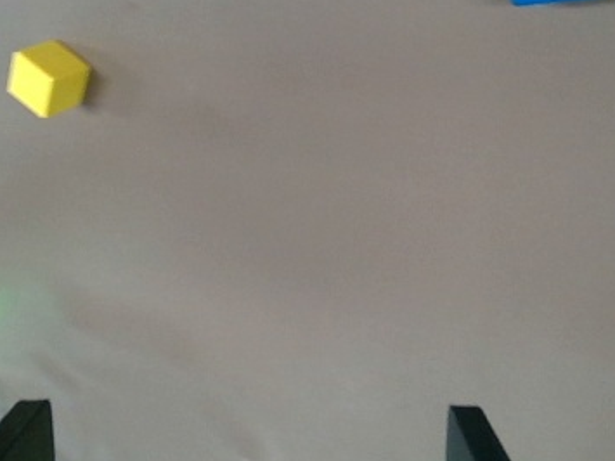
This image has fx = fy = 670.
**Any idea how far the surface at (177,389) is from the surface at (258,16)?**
About 476 millimetres.

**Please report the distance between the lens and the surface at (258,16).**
About 527 millimetres.

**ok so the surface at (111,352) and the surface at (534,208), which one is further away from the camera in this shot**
The surface at (111,352).

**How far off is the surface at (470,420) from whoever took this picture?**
About 141 millimetres.

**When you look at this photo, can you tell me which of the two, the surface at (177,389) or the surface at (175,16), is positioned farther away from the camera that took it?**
The surface at (177,389).

